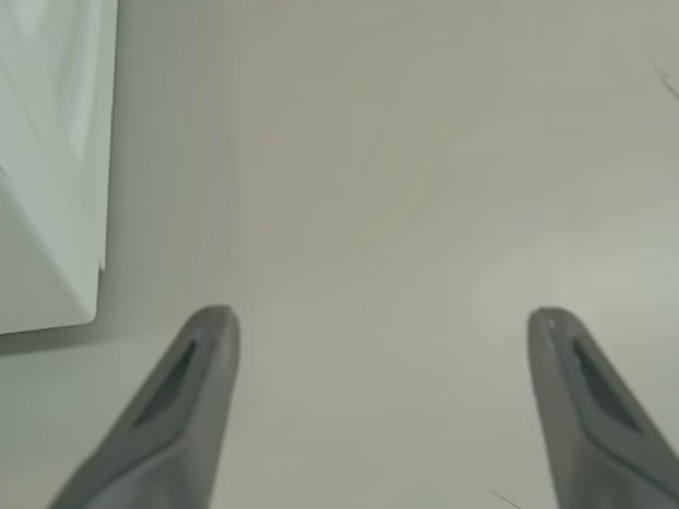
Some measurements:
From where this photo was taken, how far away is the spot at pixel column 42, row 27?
roughly 0.436 m

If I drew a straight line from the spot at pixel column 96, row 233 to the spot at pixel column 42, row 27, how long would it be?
roughly 0.130 m

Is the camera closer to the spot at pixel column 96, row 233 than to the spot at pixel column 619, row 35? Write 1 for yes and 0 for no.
1

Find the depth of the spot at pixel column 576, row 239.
roughly 0.534 m

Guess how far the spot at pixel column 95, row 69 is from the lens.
roughly 0.563 m

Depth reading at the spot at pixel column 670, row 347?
roughly 0.477 m

